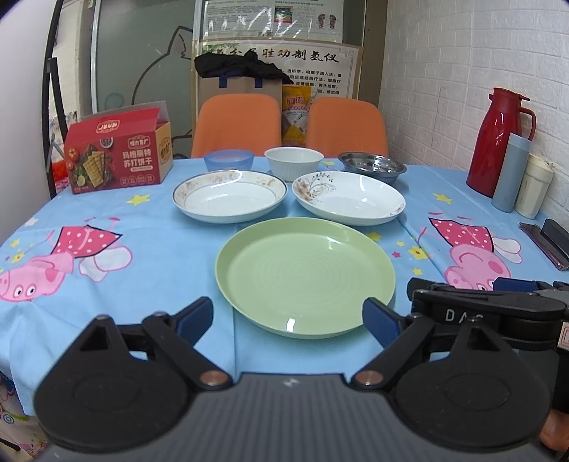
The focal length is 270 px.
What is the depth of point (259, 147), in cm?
100.3
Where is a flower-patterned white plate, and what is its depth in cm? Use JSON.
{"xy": [224, 196], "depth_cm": 43.1}
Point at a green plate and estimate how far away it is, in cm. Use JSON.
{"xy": [301, 278], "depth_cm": 27.6}
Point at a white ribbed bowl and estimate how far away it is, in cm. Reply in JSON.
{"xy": [289, 162], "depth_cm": 46.6}
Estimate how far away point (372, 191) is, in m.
0.454
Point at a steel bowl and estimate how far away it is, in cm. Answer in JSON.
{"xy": [380, 164], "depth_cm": 55.1}
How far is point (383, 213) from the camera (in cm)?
40.7
